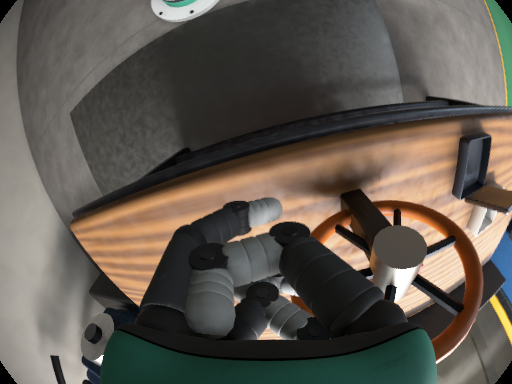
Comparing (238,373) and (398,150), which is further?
(398,150)

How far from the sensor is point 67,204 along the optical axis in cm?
138.7

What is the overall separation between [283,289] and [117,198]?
0.386 meters

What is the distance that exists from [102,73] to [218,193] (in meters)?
1.483

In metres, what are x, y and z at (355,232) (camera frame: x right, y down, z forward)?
(0.127, 0.052, 0.208)

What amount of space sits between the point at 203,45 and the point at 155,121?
21.83 inches

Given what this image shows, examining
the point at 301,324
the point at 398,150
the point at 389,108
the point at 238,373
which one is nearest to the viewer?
the point at 238,373

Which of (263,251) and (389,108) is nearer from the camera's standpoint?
(263,251)

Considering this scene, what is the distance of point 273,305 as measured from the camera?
7.8 cm

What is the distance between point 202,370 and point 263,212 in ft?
0.295

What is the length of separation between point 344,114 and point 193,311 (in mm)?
906

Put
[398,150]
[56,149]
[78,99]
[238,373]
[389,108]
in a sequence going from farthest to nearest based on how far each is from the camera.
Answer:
[56,149] → [78,99] → [389,108] → [398,150] → [238,373]

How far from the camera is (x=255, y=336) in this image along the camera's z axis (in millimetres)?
67

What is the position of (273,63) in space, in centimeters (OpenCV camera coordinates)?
(9.5, -70.1, 83.7)

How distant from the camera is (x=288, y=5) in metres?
0.651

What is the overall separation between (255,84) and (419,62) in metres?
1.209

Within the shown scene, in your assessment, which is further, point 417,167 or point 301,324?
point 417,167

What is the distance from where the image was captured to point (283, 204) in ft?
0.856

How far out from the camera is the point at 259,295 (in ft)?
0.275

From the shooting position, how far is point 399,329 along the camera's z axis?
2.3 cm

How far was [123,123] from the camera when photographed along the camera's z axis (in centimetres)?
99.7

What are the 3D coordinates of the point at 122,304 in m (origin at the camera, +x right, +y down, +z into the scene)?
(-1.506, 1.269, 1.425)

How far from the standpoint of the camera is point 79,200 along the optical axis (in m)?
1.341
